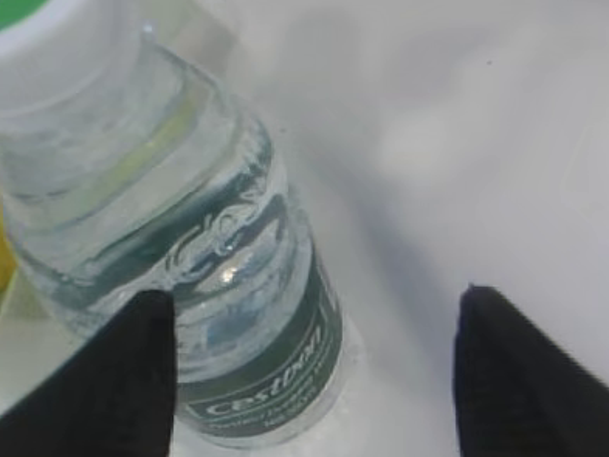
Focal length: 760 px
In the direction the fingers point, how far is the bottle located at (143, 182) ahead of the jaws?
The bottle located at (143, 182) is 18 mm ahead.
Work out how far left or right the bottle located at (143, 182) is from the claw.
29 mm left to line up with the bottle located at (143, 182).
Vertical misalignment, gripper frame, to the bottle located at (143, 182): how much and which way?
About 20 mm up.
